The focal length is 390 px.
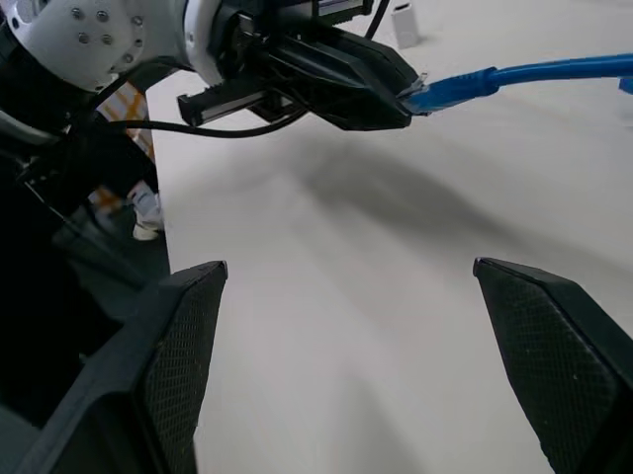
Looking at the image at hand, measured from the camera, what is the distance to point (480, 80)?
0.131 metres

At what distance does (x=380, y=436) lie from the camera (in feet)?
0.515

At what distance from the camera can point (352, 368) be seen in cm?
18.2

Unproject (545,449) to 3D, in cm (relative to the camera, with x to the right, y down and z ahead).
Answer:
(4.4, 4.0, 7.4)

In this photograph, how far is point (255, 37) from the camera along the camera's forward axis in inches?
6.88

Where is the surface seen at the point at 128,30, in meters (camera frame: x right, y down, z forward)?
(-0.098, -0.110, 0.203)

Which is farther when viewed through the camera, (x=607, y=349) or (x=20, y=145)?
(x=20, y=145)

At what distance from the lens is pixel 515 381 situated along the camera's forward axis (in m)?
0.085

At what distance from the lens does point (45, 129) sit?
241mm

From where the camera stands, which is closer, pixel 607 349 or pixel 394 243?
pixel 607 349

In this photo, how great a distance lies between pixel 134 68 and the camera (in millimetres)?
226

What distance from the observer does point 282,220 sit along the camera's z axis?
279mm

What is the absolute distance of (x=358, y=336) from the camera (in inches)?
7.60

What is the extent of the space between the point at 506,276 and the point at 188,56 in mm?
197

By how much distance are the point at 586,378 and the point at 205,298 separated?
0.072 meters

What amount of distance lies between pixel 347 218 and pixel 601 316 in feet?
0.624

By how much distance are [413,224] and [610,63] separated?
127mm

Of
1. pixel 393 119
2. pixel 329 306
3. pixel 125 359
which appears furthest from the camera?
pixel 329 306

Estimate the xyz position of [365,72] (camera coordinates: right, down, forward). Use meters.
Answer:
(0.020, -0.064, 0.150)

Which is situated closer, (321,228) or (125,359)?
(125,359)

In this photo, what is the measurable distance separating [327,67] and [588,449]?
0.145 m

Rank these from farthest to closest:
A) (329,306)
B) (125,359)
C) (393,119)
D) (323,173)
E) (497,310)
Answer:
1. (323,173)
2. (329,306)
3. (393,119)
4. (497,310)
5. (125,359)

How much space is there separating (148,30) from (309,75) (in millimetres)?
109
